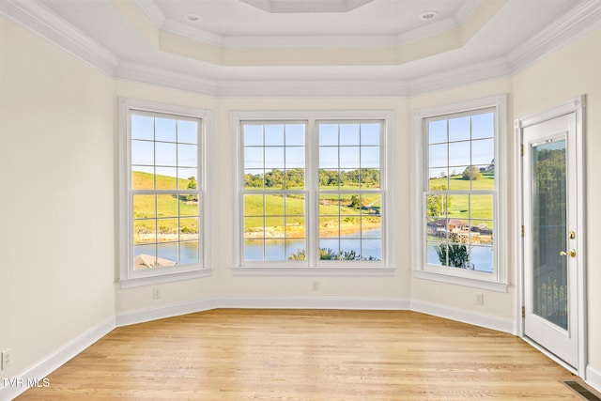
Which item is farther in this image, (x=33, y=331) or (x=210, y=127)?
(x=210, y=127)

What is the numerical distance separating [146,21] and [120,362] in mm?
2928

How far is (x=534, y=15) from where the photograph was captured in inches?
131

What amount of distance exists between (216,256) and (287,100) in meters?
2.06

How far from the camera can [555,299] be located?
3.61 meters

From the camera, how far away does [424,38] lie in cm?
433

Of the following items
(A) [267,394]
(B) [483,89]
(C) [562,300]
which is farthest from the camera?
(B) [483,89]

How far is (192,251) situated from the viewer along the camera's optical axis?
502cm

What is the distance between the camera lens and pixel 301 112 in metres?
5.12

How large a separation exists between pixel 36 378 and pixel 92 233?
1.30 m

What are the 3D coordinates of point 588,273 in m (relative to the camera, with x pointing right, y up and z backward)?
(2.14, -0.54, -3.19)

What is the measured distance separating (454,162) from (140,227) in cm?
351

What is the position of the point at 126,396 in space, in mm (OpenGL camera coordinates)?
(-1189, -1339, -2934)

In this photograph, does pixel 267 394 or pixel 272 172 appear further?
pixel 272 172

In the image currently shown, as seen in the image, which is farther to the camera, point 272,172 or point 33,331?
point 272,172

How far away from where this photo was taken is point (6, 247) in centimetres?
287

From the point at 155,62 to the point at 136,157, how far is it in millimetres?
1009

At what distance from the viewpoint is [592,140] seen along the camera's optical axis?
10.3 ft

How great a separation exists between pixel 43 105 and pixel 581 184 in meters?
4.09

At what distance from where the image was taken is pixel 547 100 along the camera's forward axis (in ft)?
12.0

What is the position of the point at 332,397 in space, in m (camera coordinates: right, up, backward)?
(0.22, -1.33, -2.91)

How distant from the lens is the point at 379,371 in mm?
3338

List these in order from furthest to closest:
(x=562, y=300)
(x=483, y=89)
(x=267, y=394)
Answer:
(x=483, y=89) → (x=562, y=300) → (x=267, y=394)
